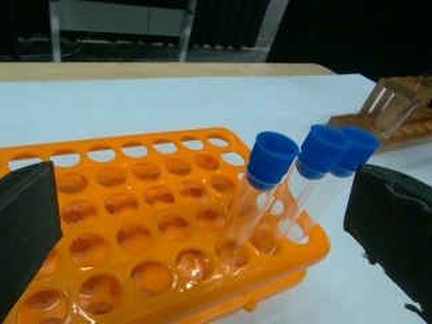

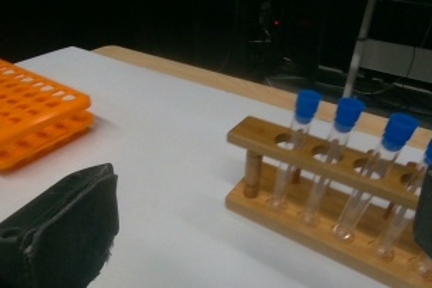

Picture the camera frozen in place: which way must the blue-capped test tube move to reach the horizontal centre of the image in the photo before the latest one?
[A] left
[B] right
A
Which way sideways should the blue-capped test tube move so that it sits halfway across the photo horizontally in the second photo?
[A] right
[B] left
B
